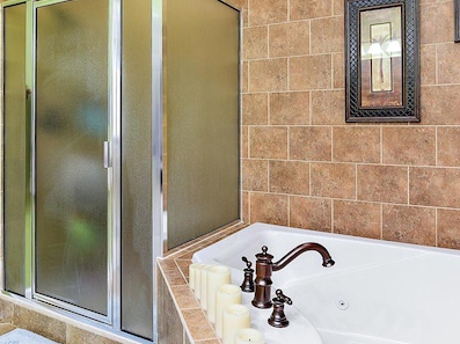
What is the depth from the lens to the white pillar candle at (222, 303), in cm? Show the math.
Edges: (226, 284), (221, 339)
Actual size across the view: about 18.9 cm
Apparent size = sqrt((226 - 221)^2 + (339 - 284)^2) = 55 px
Focal length: about 400 px
Distance from the camera = focal length * actual size / apparent size = 400 * 18.9 / 55 = 137.5 cm
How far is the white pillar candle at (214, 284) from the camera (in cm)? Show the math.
Edges: (216, 264), (214, 322)
Actual size across the view: about 21.7 cm
Apparent size = sqrt((216 - 214)^2 + (322 - 264)^2) = 58 px
Distance from the camera = focal length * actual size / apparent size = 400 * 21.7 / 58 = 149.7 cm
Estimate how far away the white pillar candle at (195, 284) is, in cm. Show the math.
Edges: (196, 263), (195, 298)
Actual size across the view: about 14.0 cm
Apparent size = sqrt((196 - 195)^2 + (298 - 263)^2) = 35 px
Distance from the camera = focal length * actual size / apparent size = 400 * 14.0 / 35 = 160.0 cm
